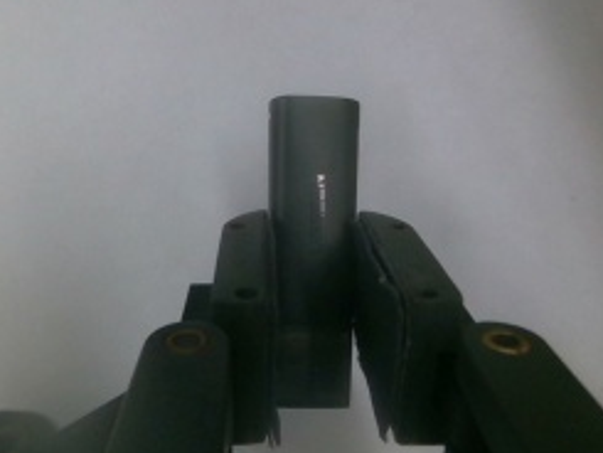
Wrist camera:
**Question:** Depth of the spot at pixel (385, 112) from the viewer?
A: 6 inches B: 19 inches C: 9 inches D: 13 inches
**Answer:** A

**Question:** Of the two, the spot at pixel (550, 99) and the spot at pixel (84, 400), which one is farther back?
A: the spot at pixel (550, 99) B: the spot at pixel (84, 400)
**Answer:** A

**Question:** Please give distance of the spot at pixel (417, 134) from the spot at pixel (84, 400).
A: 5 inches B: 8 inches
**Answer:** A

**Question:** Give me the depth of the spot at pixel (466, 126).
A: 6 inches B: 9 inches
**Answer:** A

